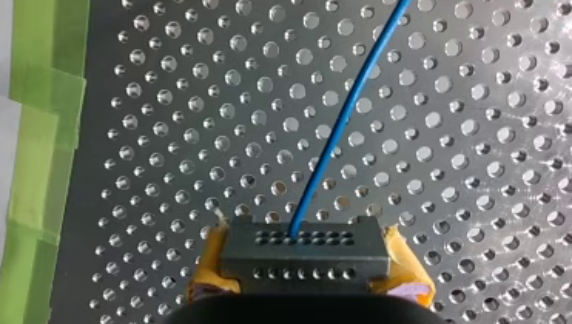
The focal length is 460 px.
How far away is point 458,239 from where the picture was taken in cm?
27.3

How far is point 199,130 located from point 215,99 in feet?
0.071

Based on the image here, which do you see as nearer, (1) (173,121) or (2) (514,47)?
(2) (514,47)

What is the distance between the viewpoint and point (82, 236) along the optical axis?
1.033 ft

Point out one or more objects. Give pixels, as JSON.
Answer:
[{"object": "dark grey connector", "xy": [306, 247]}, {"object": "blue cable", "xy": [347, 110]}]

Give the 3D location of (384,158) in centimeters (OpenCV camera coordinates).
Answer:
(5.8, -0.2, 27.2)

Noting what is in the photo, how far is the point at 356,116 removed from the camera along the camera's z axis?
27.1cm

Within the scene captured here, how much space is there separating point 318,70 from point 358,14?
1.47 inches

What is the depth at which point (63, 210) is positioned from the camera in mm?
314

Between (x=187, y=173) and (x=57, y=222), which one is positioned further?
(x=57, y=222)

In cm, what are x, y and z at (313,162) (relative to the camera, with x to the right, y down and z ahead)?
(1.7, 0.0, 28.0)

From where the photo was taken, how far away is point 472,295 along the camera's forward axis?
27.8 centimetres

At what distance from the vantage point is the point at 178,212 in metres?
0.300

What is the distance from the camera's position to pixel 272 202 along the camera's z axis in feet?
0.948

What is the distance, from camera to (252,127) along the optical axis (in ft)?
0.928

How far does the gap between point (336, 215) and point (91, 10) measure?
193 millimetres

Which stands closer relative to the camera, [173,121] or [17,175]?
[173,121]

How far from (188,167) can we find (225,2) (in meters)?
0.101
